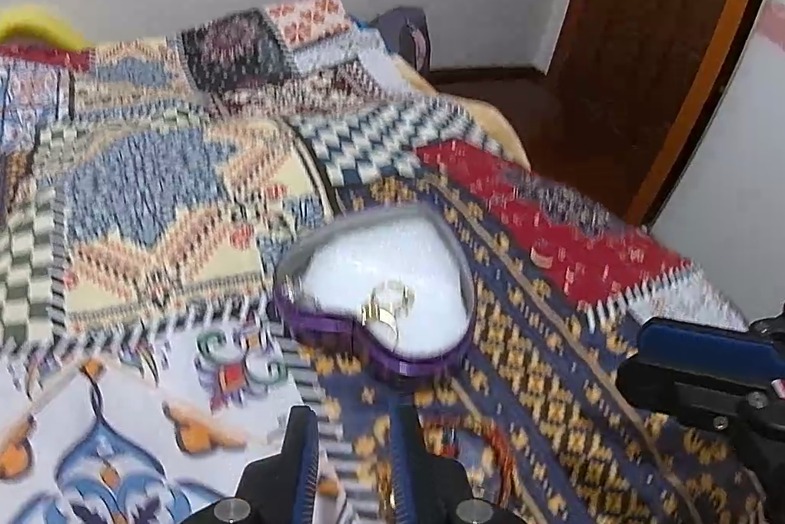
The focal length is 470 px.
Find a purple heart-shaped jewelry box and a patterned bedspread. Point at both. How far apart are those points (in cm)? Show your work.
Purple heart-shaped jewelry box: pixel (336, 332), depth ~ 22.1 cm
Patterned bedspread: pixel (75, 356), depth ~ 20.6 cm
Offset across the image ~ 13.2 cm
Depth offset = 22.1 - 20.6 = 1.5 cm
Total distance = sqrt(offset across the image**2 + depth offset**2) = sqrt(13.2**2 + 1.5**2) = 13.3 cm
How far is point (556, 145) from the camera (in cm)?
166.7
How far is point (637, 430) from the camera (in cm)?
20.1
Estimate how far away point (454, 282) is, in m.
0.232
